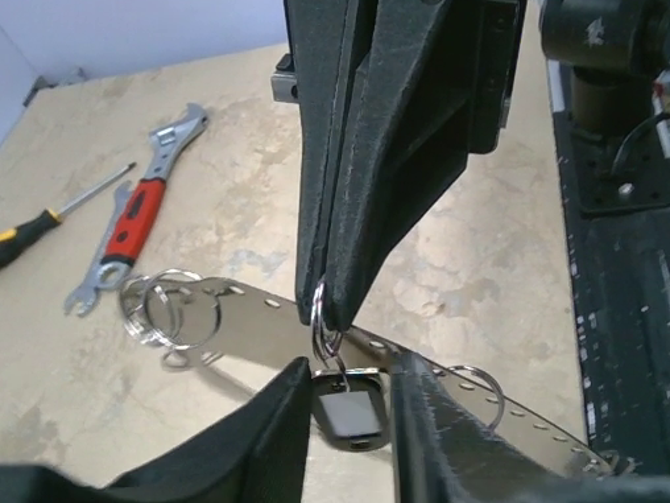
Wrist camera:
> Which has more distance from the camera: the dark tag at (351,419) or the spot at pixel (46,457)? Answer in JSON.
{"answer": "spot at pixel (46,457)"}
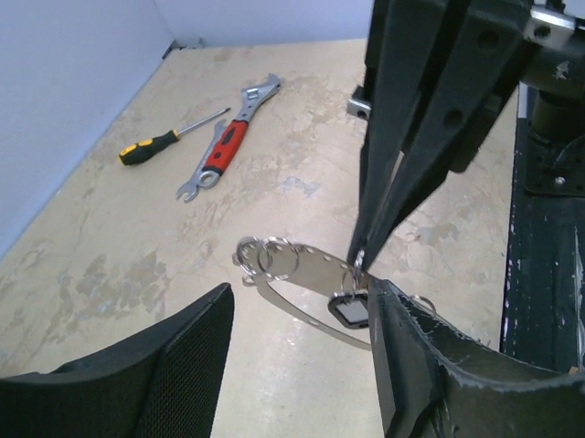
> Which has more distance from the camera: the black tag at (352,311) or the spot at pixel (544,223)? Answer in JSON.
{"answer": "spot at pixel (544,223)"}
